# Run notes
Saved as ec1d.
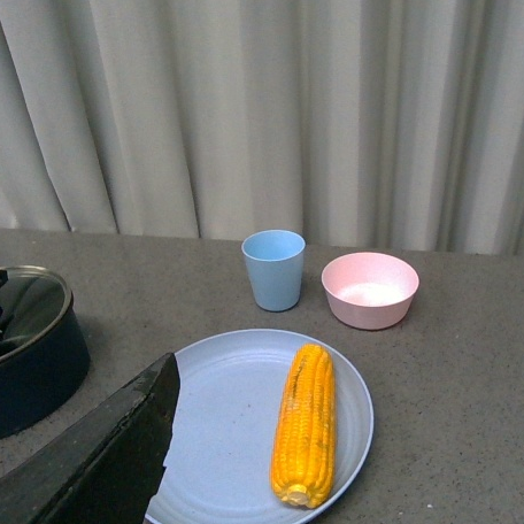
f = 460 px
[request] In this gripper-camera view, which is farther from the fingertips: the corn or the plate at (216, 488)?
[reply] plate
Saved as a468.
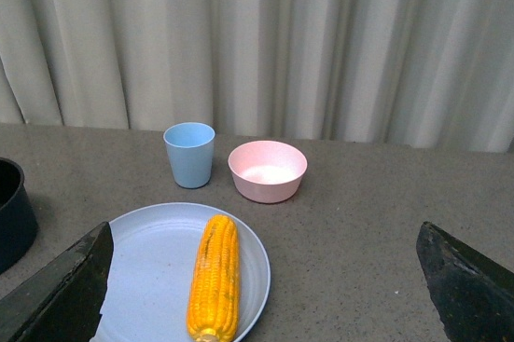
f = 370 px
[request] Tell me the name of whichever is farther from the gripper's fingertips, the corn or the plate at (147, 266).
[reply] plate
